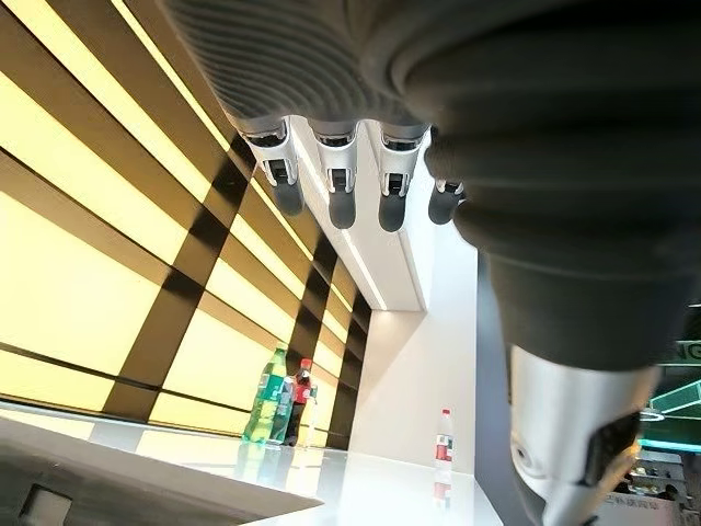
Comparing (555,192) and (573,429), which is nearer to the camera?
(555,192)

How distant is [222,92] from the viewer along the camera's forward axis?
0.094 metres

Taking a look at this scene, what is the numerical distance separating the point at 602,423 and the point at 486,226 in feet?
0.170

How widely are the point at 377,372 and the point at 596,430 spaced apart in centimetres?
137.5

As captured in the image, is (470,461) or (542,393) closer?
(542,393)

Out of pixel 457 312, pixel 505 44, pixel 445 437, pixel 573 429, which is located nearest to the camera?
pixel 505 44

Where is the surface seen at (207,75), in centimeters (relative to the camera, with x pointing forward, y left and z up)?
(8.9, 3.9, 5.4)

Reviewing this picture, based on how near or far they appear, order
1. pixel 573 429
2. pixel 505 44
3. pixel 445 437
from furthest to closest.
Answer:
pixel 445 437 → pixel 573 429 → pixel 505 44

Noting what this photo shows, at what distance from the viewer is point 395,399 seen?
1.328 metres

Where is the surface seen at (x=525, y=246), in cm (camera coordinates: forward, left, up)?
(6.2, -3.0, 0.7)

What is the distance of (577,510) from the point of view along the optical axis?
0.087 m

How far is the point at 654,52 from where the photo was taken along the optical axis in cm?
4.4

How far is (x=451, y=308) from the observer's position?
4.547ft

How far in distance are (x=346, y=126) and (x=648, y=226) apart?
104 mm

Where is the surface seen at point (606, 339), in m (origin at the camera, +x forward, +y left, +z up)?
(0.065, -0.047, -0.011)

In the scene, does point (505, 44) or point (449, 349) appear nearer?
point (505, 44)

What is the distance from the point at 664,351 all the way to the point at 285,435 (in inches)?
32.03

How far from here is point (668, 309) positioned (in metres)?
0.061

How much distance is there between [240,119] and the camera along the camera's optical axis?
10.5cm

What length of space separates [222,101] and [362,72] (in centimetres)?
4.6

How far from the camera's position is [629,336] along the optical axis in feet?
0.210

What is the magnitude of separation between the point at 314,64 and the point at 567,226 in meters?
0.064

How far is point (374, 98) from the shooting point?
0.287 feet
